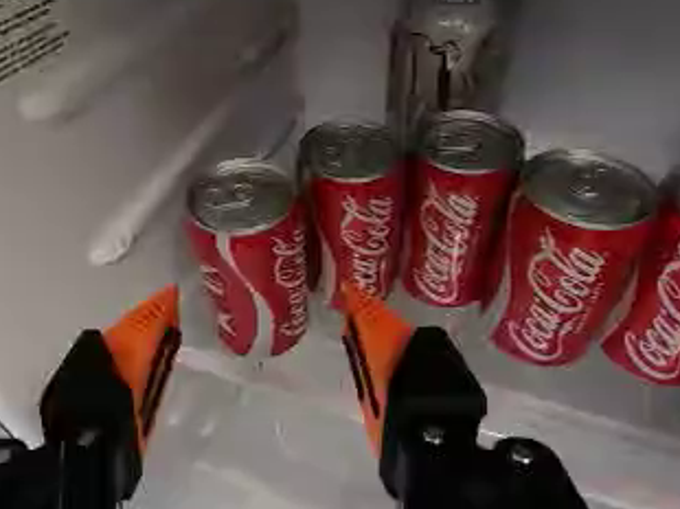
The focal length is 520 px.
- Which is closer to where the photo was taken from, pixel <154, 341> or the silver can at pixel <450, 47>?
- Pixel <154, 341>.
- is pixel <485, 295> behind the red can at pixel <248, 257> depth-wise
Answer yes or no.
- Yes.
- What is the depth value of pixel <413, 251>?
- 308 millimeters.
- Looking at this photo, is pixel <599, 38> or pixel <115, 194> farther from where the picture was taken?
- Pixel <599, 38>.
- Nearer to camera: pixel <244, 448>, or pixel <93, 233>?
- Pixel <93, 233>.
